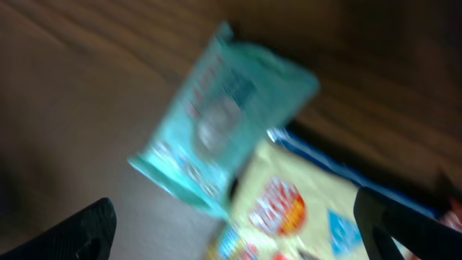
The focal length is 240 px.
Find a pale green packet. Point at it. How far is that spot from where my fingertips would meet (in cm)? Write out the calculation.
Where the fingertips would meet: pixel (228, 215), depth ≈ 9.5 cm
Pale green packet: pixel (246, 90), depth ≈ 14.6 cm
Ahead = object depth − fingertip depth = 14.6 − 9.5 = 5.1 cm
Right of the fingertips ≈ 1.1 cm
Down from the fingertips ≈ -5.9 cm
Straight-line distance = √(ahead² + right² + down²) = √(5.1² + 1.1² + (-5.9)²) = 7.9 cm
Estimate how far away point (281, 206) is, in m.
0.158
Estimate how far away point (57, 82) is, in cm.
19.2
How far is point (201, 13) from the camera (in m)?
0.173
